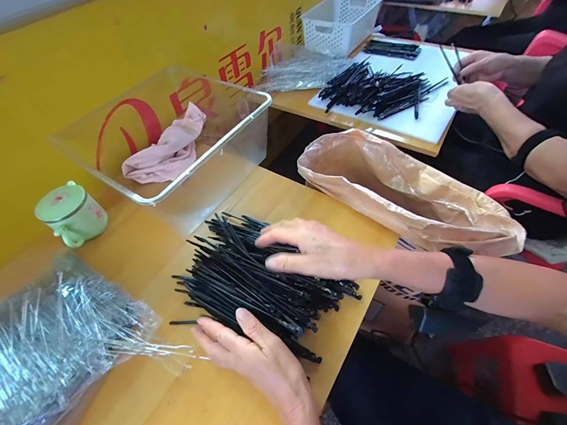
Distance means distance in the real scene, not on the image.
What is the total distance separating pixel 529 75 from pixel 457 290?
25.29 inches

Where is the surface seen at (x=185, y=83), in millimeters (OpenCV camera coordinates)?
(-249, -326, 667)

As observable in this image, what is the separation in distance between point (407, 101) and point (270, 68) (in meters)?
0.430

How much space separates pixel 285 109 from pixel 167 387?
73.1 centimetres

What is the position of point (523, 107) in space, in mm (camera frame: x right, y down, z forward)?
(635, -279, 699)

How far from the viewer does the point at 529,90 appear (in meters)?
0.634

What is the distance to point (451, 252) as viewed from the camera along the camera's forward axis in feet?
0.971

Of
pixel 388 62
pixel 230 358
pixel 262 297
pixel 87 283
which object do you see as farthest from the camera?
pixel 388 62

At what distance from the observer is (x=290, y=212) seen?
551 mm

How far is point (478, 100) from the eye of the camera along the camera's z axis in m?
0.557

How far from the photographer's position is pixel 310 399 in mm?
284

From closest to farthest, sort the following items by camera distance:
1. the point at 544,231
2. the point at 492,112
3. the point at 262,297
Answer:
1. the point at 262,297
2. the point at 492,112
3. the point at 544,231

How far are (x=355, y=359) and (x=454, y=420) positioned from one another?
0.551ft

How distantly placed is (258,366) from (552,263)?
0.732 meters

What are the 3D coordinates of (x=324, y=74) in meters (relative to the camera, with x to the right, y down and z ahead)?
(0.128, -0.435, 0.832)

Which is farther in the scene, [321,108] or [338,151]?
[321,108]

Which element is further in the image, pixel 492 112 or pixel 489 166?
pixel 489 166

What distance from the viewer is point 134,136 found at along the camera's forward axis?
0.605 metres

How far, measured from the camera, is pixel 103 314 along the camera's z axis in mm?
373

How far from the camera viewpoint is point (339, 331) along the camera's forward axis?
37.7 centimetres

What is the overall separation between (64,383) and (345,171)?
665 millimetres

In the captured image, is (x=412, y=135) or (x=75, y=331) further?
(x=412, y=135)

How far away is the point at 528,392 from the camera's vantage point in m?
0.545
